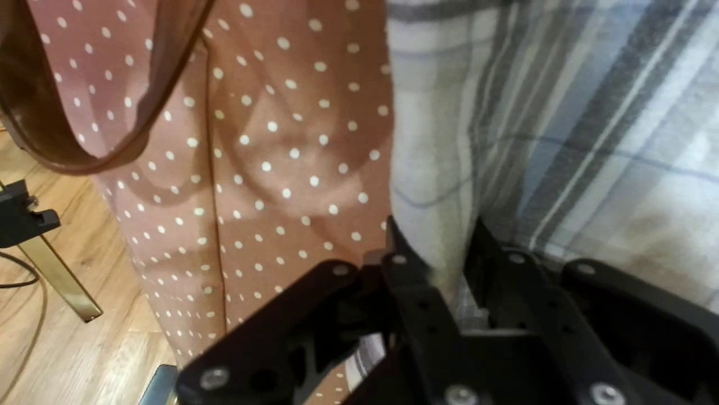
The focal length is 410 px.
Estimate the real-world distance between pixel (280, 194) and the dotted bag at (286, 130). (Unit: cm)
roughly 3.4 centimeters
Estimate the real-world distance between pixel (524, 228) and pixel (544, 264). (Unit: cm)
roughly 1.3 centimeters
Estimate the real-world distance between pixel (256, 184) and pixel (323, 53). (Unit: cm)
roughly 7.5 centimeters
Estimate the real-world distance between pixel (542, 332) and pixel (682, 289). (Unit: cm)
roughly 5.8 centimeters
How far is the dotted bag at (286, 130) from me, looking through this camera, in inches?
roughly 7.3 inches
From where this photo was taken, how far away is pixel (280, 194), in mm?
roughly 201 millimeters
